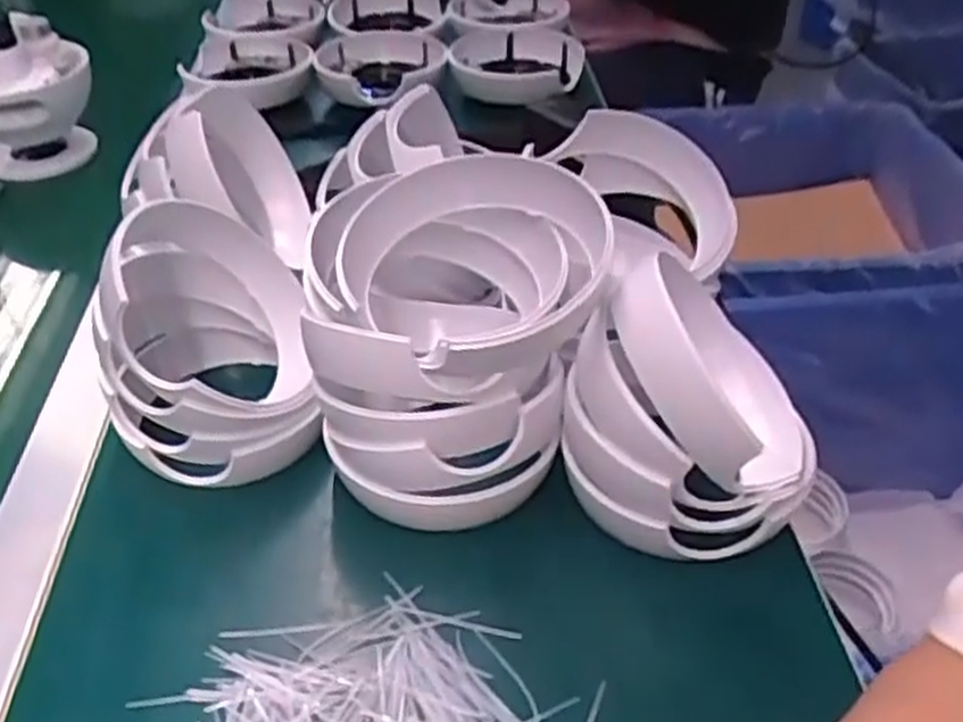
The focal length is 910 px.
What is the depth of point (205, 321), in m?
0.415
